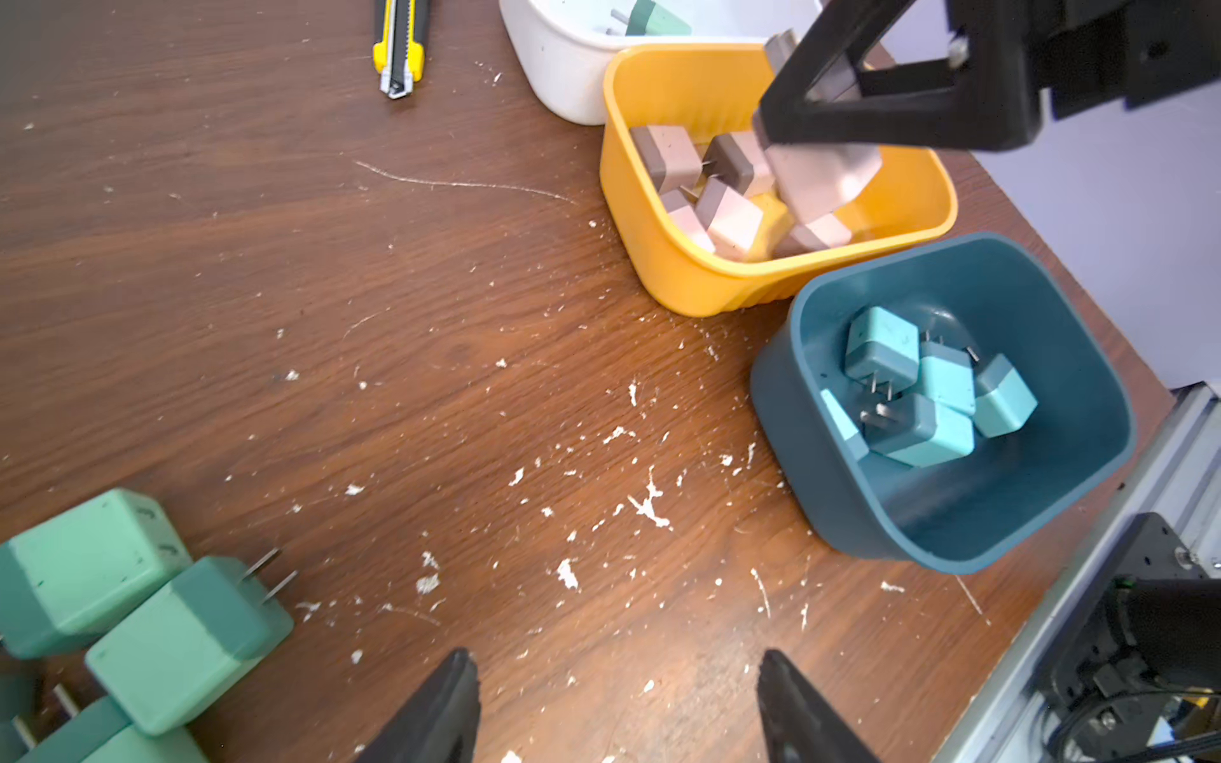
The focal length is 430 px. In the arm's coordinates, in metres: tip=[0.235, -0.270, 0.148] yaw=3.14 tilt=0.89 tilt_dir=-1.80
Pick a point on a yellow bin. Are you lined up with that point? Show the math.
Yellow bin: at (668, 265)
Spot straight below the gripper: (541, 629)
Offset right in the picture ≈ 0.059 m
Offset up in the picture ≈ 0.182 m
Picture right, in the arm's axes = (cos(yaw), sin(yaw)) = (cos(3.14), sin(3.14)) = (-1.000, 0.002)
Picture up, in the arm's axes = (-sin(yaw), cos(yaw)) = (-0.002, -1.000)
Move = offset right × picture right + offset up × picture up = 0.059 × (-1.000, 0.002) + 0.182 × (-0.002, -1.000) = (-0.059, -0.182) m
Goal = tip + move = (0.235, -0.270) + (-0.059, -0.182) = (0.176, -0.452) m
Distance to move = √((-0.059)² + (-0.182)²) = 0.191 m
Lined up (within 0.02 m)? 0.191 ≥ 0.02, so no
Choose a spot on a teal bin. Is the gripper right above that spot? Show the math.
Teal bin: at (811, 475)
Spot straight below the gripper: (541, 629)
Offset right in the picture ≈ 0.145 m
Offset up in the picture ≈ 0.072 m
Picture right, in the arm's axes = (cos(yaw), sin(yaw)) = (cos(3.14), sin(3.14)) = (-1.000, 0.002)
Picture up, in the arm's axes = (-sin(yaw), cos(yaw)) = (-0.002, -1.000)
Move = offset right × picture right + offset up × picture up = 0.145 × (-1.000, 0.002) + 0.072 × (-0.002, -1.000) = (-0.145, -0.072) m
Goal = tip + move = (0.235, -0.270) + (-0.145, -0.072) = (0.090, -0.342) m
Distance to move = √((-0.145)² + (-0.072)²) = 0.162 m
Lined up (within 0.02 m)? 0.162 ≥ 0.02, so no
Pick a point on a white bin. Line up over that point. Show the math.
White bin: at (562, 65)
Spot straight below the gripper: (541, 629)
Offset right in the picture ≈ -0.011 m, after correcting for the viewing angle (in raw pixels, the point is right of the landing spot)
Offset up in the picture ≈ 0.315 m
Picture right, in the arm's axes = (cos(yaw), sin(yaw)) = (cos(3.14), sin(3.14)) = (-1.000, 0.002)
Picture up, in the arm's axes = (-sin(yaw), cos(yaw)) = (-0.002, -1.000)
Move = offset right × picture right + offset up × picture up = -0.011 × (-1.000, 0.002) + 0.315 × (-0.002, -1.000) = (0.010, -0.315) m
Goal = tip + move = (0.235, -0.270) + (0.010, -0.315) = (0.245, -0.585) m
Distance to move = √(0.010² + (-0.315)²) = 0.315 m
Already lined up (within 0.02 m)? 0.315 ≥ 0.02, so no
